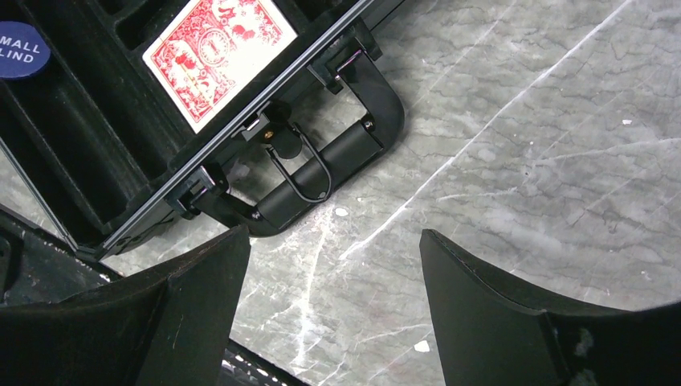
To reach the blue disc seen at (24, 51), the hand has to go left.
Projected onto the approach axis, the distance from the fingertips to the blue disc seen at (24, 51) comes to 159 mm.
